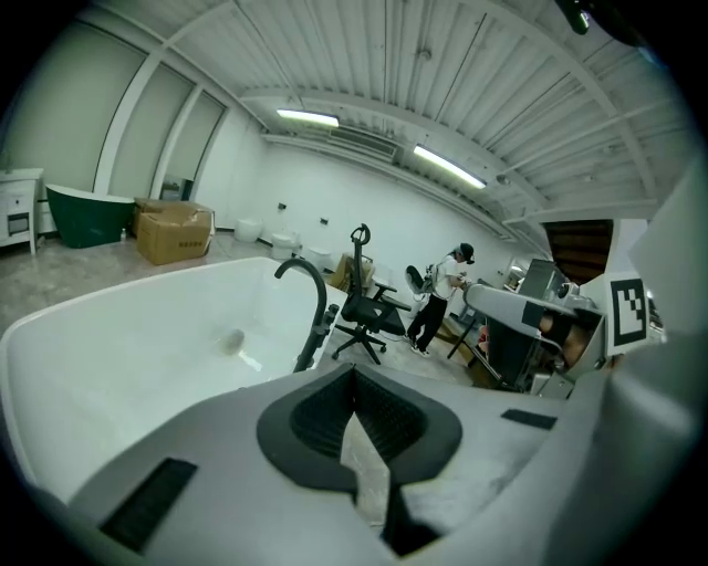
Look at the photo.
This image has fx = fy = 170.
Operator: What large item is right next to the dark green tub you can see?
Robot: A cardboard box
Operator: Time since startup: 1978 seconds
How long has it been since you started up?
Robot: 1978 seconds
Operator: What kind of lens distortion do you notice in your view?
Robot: Wide-angle fisheye distortion
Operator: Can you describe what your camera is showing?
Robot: A fisheye view over a gripper shows a white bathtub with a black faucet, an office chair, a person in a cap standing near a cluttered table, and a green tub and cardboard boxes by the far wall.
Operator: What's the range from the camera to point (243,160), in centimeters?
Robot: 283
